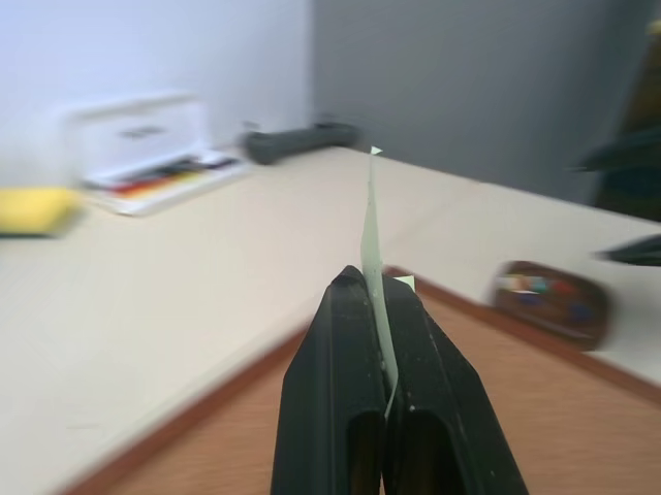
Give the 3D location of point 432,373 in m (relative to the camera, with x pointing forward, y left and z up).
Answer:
(0.063, -0.016, -0.020)

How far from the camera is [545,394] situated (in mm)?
249

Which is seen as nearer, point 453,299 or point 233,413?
point 233,413

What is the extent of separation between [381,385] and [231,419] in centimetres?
19.8

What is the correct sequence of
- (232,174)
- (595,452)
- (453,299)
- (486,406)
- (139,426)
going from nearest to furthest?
1. (486,406)
2. (595,452)
3. (139,426)
4. (453,299)
5. (232,174)

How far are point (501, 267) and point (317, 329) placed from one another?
0.366 meters

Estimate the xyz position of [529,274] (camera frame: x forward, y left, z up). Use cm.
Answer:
(36.6, -17.9, -2.3)

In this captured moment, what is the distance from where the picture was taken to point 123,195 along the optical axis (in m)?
0.536

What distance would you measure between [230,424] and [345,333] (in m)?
0.190

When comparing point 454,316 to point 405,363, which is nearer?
point 405,363

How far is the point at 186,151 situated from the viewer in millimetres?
743

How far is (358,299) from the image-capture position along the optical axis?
7.7cm

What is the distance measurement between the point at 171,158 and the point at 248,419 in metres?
0.598

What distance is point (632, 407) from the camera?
0.241 meters

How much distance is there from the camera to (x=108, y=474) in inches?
7.92

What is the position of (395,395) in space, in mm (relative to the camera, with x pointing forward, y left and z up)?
(60, -9, -22)

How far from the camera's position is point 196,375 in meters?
0.273

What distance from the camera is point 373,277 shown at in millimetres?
86

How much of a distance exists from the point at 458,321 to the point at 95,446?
0.253 meters

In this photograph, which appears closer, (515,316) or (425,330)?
(425,330)

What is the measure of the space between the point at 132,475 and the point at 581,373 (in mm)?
274

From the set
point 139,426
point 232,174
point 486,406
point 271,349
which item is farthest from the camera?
point 232,174

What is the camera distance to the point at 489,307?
0.344 metres
